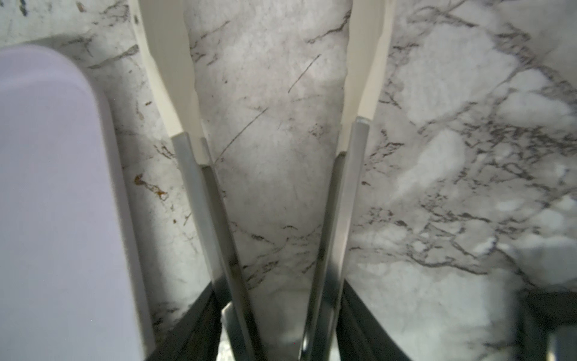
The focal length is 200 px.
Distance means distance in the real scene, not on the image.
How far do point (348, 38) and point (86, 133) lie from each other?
13.6 centimetres

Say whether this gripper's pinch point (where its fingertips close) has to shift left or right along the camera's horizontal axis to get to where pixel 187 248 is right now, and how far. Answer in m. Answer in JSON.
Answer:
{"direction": "left", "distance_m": 0.044}

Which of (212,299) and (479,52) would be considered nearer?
(212,299)

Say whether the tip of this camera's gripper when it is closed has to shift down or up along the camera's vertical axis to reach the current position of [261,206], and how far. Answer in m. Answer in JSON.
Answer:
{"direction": "up", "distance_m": 0.035}

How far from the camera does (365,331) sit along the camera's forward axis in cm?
6.3

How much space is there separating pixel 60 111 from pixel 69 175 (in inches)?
1.18

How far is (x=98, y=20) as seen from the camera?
4.06 inches

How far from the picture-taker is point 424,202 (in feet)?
0.321

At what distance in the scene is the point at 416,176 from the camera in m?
0.098

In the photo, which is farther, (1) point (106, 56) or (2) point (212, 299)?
(1) point (106, 56)

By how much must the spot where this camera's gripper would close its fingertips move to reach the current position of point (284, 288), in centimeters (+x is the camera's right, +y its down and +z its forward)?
(0.3, 0.2, 0.4)

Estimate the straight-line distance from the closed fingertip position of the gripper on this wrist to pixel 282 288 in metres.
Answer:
0.005

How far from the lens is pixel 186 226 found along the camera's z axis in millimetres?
99

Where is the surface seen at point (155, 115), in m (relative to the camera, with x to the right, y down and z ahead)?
(-0.062, -0.027, 0.101)

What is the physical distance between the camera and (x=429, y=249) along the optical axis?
0.097 metres

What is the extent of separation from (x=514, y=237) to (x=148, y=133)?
184mm

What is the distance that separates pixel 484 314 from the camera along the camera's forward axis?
0.096 meters

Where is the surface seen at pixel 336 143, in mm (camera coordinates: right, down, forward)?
(28, -14, 99)

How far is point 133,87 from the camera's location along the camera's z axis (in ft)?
0.333

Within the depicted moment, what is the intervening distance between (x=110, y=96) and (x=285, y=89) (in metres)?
0.088

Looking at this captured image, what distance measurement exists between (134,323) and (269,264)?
0.064 meters

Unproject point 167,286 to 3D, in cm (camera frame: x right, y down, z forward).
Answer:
(-5.4, 5.1, 9.8)

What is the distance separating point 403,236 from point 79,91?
0.172 metres

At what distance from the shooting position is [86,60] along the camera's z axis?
0.102m
